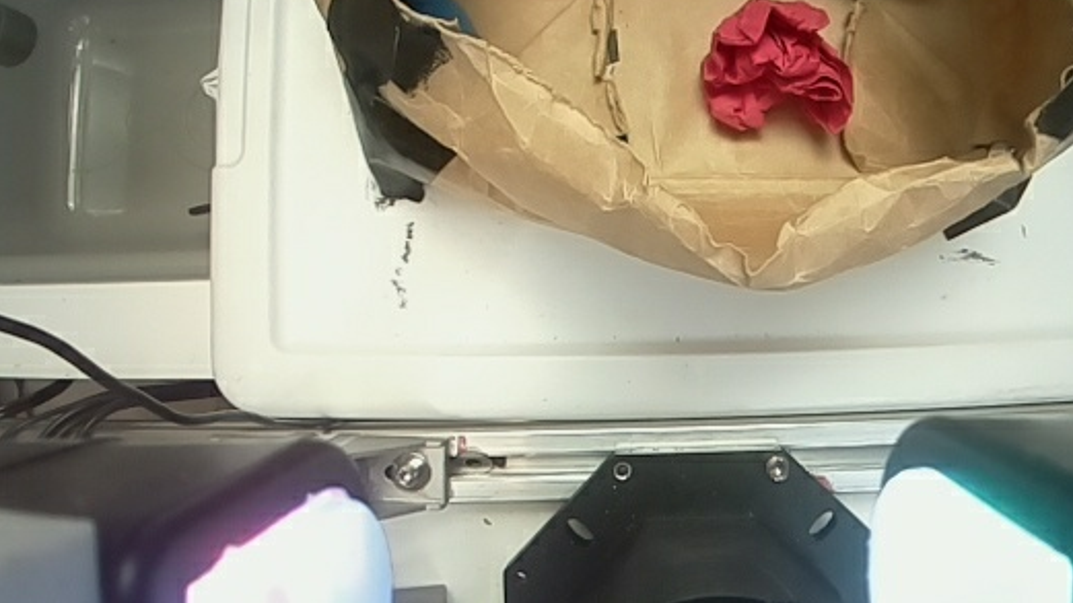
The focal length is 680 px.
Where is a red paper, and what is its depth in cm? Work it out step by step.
Location: (769, 58)
Edges: (703, 62), (847, 65)
Size in the image = √((847 - 703)² + (65 - 62)²) = 144 px
Physical size ≈ 5.6 cm
Depth = focal length × physical size / size in the image = 680 × 5.6 / 144 = 26.4 cm
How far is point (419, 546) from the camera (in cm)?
28.3
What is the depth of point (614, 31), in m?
0.287
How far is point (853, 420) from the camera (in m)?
0.276
